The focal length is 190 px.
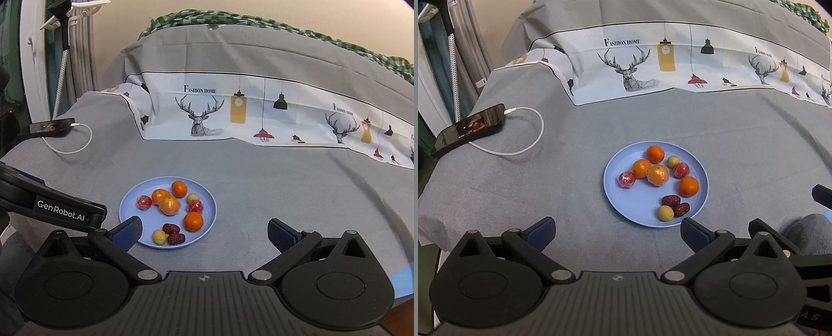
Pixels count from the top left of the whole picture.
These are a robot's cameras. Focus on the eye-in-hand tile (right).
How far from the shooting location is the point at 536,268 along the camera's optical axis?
0.062 meters

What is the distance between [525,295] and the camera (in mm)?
45

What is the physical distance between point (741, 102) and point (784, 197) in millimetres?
374

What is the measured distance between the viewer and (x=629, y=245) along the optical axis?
297mm

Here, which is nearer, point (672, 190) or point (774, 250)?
point (774, 250)

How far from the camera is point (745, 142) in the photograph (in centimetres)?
42.4

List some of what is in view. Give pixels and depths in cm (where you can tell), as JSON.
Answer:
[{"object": "deer-print cloth", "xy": [676, 67], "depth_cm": 62.1}, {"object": "blue plate", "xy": [625, 204], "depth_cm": 34.2}, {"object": "phone", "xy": [469, 129], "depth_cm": 24.9}, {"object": "grey cloth", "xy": [521, 186], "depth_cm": 26.4}, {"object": "small yellow fruit", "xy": [672, 161], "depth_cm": 37.7}, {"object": "white cable", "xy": [542, 125]}]

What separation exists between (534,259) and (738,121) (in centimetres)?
59.0

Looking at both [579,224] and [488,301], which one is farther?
[579,224]

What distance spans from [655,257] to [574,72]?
0.596 m

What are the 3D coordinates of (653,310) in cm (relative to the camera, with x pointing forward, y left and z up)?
(4.4, -1.0, -3.9)

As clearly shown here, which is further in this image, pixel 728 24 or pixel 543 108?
pixel 728 24

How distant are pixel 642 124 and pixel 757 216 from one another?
35.1 centimetres

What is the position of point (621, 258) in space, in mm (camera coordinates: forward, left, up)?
(285, -3, -136)

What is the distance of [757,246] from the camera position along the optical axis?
0.232 ft

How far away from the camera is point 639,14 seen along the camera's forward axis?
0.497 m

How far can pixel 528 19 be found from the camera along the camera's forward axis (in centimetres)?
47.8

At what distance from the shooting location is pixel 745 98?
546mm
